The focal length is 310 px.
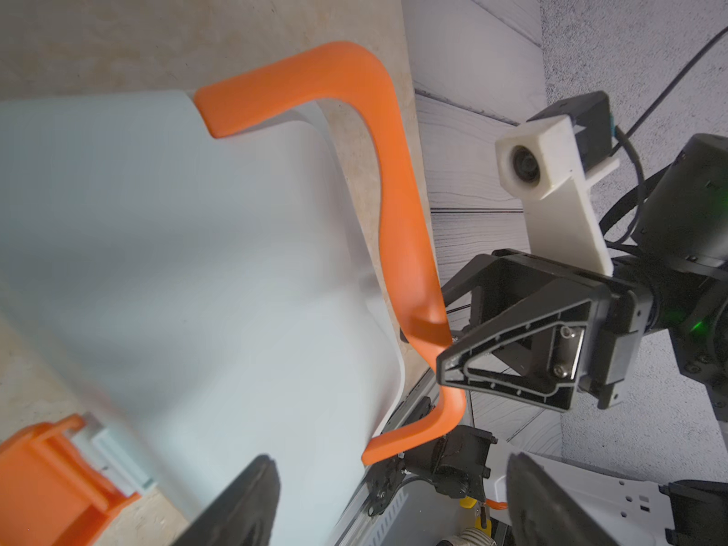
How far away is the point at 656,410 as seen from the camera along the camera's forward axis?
1.859 feet

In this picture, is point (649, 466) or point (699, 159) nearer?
point (699, 159)

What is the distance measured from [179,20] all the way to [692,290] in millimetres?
415

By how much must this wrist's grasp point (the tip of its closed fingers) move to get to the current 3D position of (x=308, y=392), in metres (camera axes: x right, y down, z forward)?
(-0.031, 0.001, 0.053)

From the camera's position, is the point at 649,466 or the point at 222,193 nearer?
the point at 222,193

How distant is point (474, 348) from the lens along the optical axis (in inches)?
5.62

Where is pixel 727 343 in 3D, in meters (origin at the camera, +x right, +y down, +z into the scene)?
(0.216, 0.039, 0.168)

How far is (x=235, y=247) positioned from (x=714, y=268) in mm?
251

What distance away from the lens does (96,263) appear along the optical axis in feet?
0.296

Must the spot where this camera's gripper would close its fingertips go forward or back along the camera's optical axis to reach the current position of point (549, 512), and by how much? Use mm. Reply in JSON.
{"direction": "back", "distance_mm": 29}

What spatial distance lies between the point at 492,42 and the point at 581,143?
523 mm

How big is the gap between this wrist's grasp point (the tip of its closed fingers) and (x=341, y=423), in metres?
0.075

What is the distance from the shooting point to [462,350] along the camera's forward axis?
5.40 inches

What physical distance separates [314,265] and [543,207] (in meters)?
0.125

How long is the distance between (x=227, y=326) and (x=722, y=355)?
0.907ft

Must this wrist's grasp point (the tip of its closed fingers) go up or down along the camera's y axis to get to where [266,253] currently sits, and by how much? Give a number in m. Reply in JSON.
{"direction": "up", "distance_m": 0.061}

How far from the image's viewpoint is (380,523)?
466mm

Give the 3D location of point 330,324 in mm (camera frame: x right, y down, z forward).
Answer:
(-16, 25, 156)

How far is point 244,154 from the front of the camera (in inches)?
4.65

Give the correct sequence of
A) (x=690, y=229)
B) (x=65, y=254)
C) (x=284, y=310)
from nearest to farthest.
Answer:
(x=65, y=254) → (x=284, y=310) → (x=690, y=229)

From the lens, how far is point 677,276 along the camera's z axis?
0.180 meters

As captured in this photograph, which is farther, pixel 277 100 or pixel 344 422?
pixel 344 422

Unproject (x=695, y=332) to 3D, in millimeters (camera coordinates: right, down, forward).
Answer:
(210, 35, 181)

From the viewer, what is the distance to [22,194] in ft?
0.267

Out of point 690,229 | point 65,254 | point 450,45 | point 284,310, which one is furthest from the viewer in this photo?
point 450,45

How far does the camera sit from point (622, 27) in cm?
46.2

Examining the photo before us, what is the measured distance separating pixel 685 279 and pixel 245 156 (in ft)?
0.851
